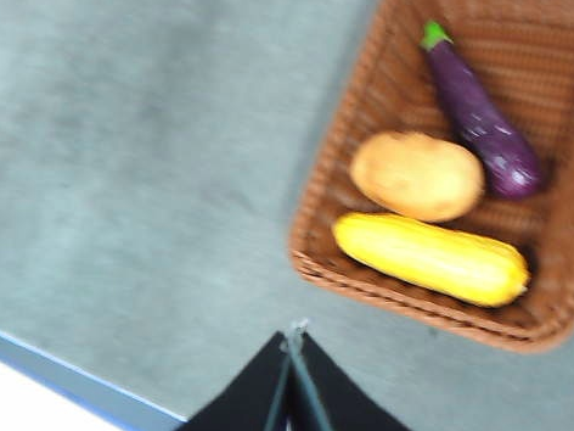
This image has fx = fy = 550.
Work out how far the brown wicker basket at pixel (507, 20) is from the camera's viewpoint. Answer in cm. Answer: 44.7cm
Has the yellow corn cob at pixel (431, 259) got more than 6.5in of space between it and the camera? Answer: yes
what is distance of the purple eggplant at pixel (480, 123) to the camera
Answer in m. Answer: 0.381m
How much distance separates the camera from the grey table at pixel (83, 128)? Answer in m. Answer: 0.574m
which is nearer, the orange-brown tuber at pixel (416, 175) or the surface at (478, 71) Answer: the orange-brown tuber at pixel (416, 175)
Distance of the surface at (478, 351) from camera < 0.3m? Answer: no
